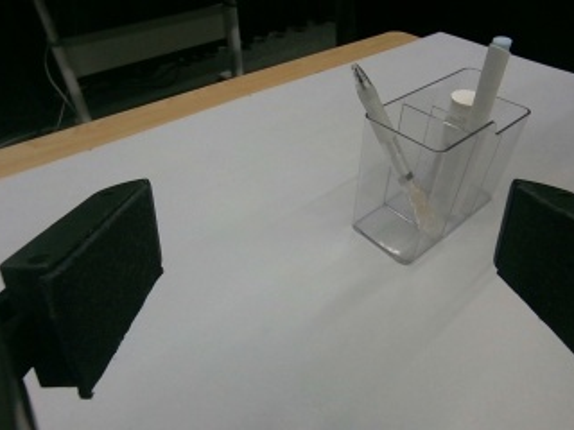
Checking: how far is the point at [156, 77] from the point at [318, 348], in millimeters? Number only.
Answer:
2257
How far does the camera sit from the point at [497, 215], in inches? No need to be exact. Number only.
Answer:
13
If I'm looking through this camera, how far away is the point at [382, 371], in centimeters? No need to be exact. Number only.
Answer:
23
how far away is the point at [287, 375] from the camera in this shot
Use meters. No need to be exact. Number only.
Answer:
0.23
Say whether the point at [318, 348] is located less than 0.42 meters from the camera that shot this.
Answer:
Yes.
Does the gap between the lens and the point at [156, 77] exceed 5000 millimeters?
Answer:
No.
